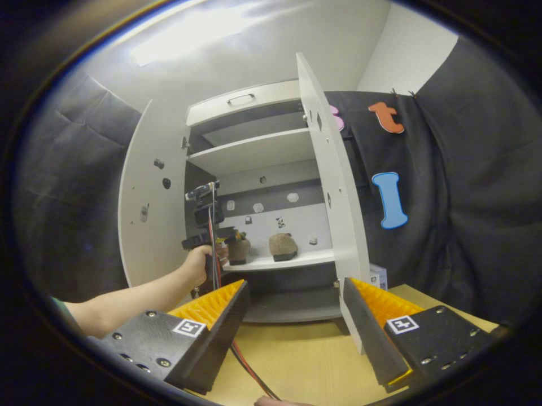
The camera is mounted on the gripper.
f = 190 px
Tell me the distance between the camera and the spot at pixel x=384, y=278. Report lengths in metres. Leave out the unit.
Answer:
0.437
Guess how far the spot at pixel x=397, y=320 is from the lens. Report lengths in metres. Leave out the unit.
Answer:
0.058
Find which of the spot at pixel x=232, y=216 and the spot at pixel x=173, y=150 lies farther from the camera.
Answer:
spot at pixel x=232, y=216
Tell me the distance between the spot at pixel x=275, y=232 and the spot at pixel x=390, y=225. Report lengths in metres. Leave out the unit.
Answer:
0.567
